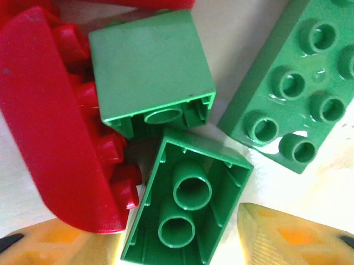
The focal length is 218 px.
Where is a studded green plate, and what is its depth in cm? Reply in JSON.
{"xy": [299, 94], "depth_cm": 6.8}
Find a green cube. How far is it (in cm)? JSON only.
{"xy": [150, 72], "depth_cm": 5.9}
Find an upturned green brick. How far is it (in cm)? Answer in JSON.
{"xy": [188, 199], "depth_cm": 7.8}
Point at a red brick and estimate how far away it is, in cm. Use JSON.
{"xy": [50, 122], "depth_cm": 5.7}
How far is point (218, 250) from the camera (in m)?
0.105
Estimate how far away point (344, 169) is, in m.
0.100
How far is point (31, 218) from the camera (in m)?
0.096
